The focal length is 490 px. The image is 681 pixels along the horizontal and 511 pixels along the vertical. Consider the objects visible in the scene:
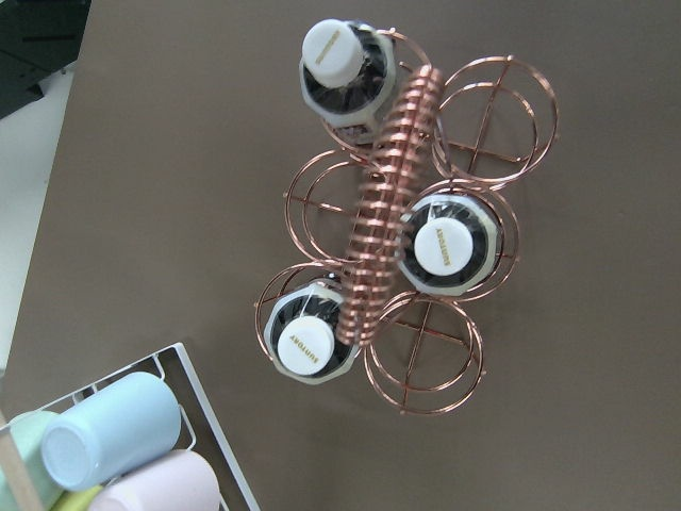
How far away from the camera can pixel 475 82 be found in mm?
429

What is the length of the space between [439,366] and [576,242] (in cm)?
16.3

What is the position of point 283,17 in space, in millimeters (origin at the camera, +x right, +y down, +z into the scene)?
(-53, -223, 457)

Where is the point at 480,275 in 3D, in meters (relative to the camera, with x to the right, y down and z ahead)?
(0.089, 0.011, 0.315)

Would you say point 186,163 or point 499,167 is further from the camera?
point 186,163

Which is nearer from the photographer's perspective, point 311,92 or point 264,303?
point 311,92

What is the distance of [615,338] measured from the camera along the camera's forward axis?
1.395ft

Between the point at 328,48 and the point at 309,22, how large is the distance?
6.54 inches

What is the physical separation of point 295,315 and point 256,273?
0.17 metres

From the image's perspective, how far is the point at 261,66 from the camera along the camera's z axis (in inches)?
18.36

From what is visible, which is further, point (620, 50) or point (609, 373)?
point (609, 373)

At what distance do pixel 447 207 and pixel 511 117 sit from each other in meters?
0.17

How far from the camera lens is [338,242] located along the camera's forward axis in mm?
468

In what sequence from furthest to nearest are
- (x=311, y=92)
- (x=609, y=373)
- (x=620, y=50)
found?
(x=609, y=373) → (x=620, y=50) → (x=311, y=92)

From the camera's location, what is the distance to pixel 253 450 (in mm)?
506

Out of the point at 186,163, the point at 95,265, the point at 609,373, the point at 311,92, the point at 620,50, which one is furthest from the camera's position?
the point at 95,265

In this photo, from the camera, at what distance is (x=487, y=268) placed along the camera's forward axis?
315 millimetres

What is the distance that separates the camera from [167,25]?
0.48 m

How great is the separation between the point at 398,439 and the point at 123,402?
0.818 ft

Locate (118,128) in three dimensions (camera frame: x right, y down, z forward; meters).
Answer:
(-0.226, -0.133, 0.504)

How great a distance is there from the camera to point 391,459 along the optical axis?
18.87 inches

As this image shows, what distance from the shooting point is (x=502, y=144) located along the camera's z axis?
42.9 centimetres

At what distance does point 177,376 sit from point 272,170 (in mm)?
234
